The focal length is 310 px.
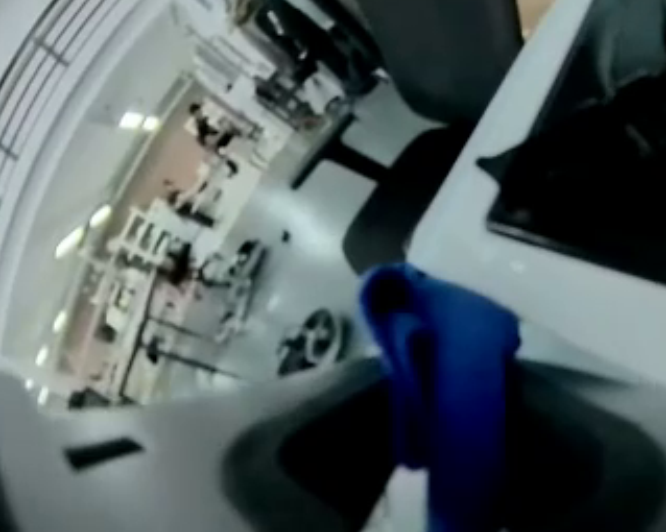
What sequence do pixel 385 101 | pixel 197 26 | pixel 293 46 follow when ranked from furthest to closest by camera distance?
pixel 197 26 > pixel 385 101 > pixel 293 46

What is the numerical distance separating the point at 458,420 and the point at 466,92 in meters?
0.66

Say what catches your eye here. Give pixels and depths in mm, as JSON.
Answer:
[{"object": "small blue cloth", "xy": [445, 380], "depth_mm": 88}]

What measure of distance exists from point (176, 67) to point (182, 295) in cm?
339.6

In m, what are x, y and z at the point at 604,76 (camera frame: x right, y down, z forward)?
(0.093, -0.066, 0.069)

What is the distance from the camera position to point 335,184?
236.6 centimetres

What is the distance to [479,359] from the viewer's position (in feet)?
0.28

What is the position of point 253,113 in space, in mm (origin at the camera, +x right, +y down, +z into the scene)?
(-1246, -2116, 4350)

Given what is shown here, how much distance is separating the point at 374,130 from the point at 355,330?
5.057 ft

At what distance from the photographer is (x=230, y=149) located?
16.566ft

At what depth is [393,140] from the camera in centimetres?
196.4

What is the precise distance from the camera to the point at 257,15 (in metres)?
1.94

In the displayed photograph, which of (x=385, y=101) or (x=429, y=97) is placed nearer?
(x=429, y=97)

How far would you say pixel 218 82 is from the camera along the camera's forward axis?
4.21 meters

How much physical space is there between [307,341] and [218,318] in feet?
5.77

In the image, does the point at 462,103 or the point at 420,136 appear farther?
the point at 420,136

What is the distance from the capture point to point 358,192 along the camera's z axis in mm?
2035

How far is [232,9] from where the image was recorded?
218.3 cm
